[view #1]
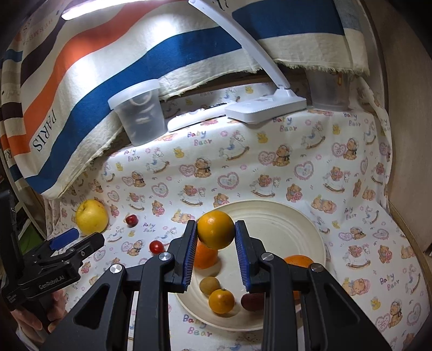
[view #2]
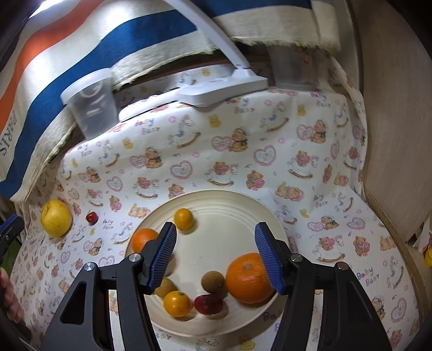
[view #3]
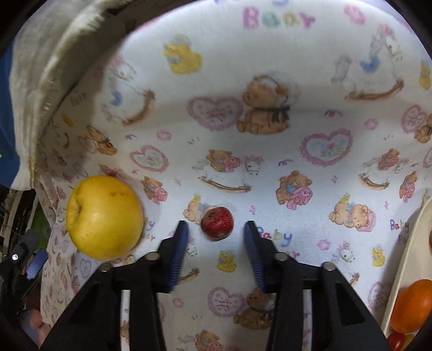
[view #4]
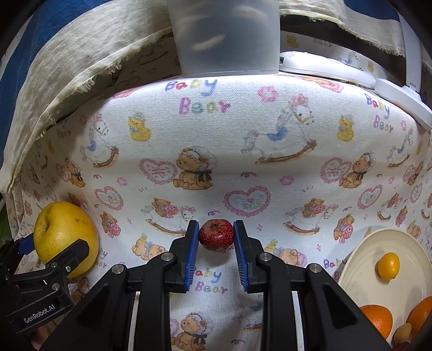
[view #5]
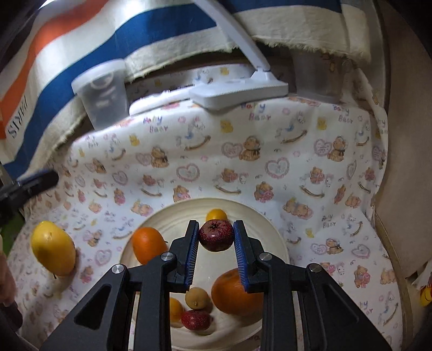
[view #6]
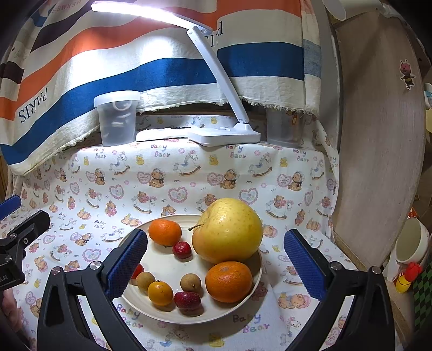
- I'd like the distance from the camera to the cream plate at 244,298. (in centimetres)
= 13.9
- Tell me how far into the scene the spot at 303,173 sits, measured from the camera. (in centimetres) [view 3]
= 10.7
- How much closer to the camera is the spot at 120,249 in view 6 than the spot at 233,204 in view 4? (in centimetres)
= 5.4
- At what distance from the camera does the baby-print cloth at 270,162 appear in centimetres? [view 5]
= 22.6
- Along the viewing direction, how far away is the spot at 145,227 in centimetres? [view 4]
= 15.7
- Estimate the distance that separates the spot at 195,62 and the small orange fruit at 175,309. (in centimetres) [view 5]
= 36.7
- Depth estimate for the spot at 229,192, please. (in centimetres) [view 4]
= 12.2
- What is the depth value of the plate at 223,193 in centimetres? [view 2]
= 23.7
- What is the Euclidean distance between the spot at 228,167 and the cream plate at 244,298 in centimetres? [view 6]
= 21.0
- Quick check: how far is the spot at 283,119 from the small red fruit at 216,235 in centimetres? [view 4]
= 8.3
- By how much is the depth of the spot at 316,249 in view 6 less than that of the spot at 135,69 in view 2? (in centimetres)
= 12.6
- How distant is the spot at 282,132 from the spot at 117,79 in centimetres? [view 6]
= 38.9
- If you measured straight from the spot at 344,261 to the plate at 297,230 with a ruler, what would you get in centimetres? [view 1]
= 8.9
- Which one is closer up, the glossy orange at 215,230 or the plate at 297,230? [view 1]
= glossy orange
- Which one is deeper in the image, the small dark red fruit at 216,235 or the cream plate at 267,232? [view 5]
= cream plate
